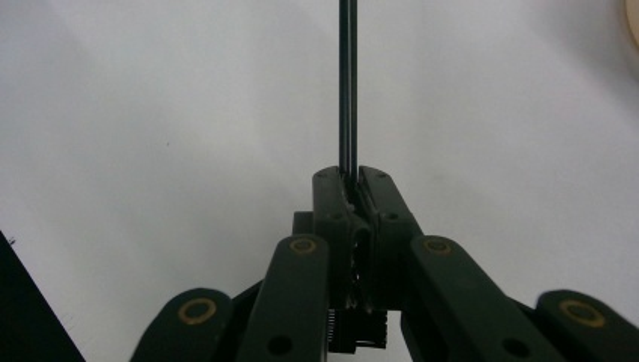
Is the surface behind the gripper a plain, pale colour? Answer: Yes, the surface behind the gripper is a plain pale grey or white.
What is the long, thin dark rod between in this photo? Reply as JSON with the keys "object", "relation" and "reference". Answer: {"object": "thin dark rod", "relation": "held between", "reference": "gripper jaws"}
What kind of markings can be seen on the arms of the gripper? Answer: The gripper's arms have gold or brownish ring-shaped markings on them.
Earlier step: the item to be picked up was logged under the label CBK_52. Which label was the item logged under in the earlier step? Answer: The item was logged under the label CBK_52.
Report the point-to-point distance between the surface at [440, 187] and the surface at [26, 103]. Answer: 22.3 cm
